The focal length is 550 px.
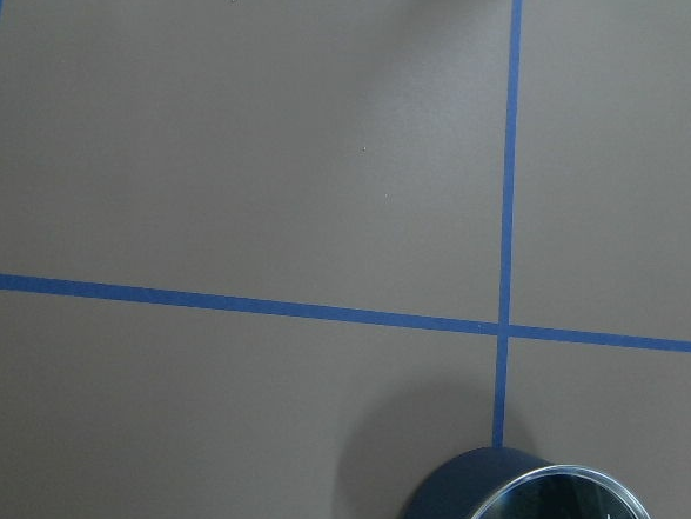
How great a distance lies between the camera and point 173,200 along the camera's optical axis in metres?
0.387

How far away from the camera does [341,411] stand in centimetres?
40.6

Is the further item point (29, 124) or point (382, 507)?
point (382, 507)

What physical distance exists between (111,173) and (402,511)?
0.324m

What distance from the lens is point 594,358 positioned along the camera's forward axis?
47.1 centimetres

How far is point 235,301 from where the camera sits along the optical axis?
392 mm

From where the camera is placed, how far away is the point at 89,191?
37.2 centimetres

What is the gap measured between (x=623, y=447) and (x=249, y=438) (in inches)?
12.77

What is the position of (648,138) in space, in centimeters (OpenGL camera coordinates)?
(28.6, 11.5, -51.0)

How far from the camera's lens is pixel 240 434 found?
385 millimetres

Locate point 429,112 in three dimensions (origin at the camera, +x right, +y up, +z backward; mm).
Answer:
(69, 121, -449)

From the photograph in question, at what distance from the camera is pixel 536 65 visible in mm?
482

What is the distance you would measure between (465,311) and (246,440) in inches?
7.74

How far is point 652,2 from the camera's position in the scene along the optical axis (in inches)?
20.78

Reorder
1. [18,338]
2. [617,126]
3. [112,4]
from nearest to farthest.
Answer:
[18,338]
[112,4]
[617,126]

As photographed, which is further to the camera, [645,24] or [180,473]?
[645,24]

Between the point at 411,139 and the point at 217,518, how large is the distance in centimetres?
31.7

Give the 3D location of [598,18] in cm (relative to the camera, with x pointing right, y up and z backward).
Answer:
(23.8, 22.6, -50.7)

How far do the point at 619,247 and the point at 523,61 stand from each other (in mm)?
188

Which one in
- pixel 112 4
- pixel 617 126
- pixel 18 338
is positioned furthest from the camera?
pixel 617 126

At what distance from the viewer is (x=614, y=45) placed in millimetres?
509

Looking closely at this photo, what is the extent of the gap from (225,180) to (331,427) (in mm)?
197
